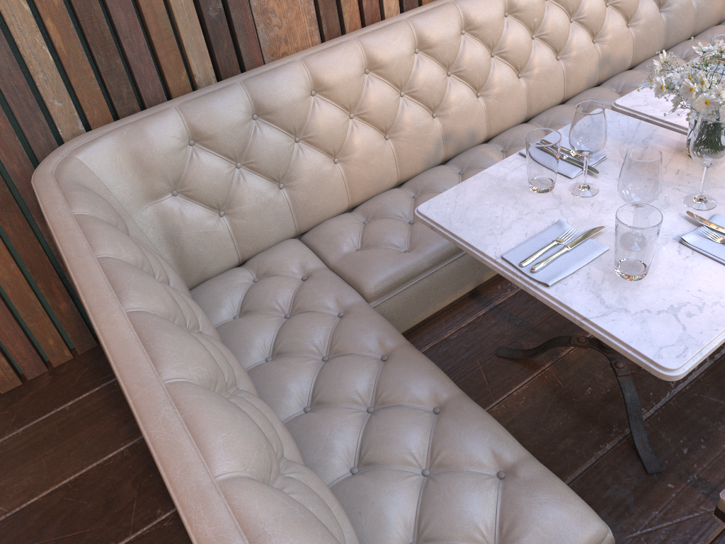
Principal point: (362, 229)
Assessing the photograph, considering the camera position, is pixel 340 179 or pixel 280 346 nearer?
pixel 280 346

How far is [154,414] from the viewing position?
3.41ft

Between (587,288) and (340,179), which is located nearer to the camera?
(587,288)

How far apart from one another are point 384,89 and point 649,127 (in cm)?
95

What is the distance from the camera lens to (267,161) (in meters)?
2.20

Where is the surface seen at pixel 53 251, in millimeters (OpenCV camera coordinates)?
(-1082, 75, 2193)

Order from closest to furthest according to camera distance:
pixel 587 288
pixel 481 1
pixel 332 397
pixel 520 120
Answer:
pixel 587 288 < pixel 332 397 < pixel 481 1 < pixel 520 120

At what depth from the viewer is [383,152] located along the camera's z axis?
243 centimetres

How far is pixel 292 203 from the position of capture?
2302 millimetres

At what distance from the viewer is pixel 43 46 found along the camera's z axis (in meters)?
1.90

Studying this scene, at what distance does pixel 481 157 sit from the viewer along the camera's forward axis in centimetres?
257

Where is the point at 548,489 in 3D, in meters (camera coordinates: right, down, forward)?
(0.41, 0.58, 1.40)

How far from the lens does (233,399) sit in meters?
1.25

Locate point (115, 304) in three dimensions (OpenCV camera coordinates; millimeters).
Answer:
(-508, 154, 1287)

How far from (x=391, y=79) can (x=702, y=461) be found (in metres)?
1.62

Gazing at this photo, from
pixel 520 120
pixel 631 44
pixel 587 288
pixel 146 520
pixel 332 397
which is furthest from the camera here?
pixel 631 44

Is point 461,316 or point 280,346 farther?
point 461,316

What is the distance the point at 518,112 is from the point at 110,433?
2045 millimetres

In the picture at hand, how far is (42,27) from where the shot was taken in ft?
6.35

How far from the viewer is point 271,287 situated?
2092mm

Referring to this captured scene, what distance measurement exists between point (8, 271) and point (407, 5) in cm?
181

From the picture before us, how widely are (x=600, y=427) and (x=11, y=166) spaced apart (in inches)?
78.4

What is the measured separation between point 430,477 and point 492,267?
53 centimetres
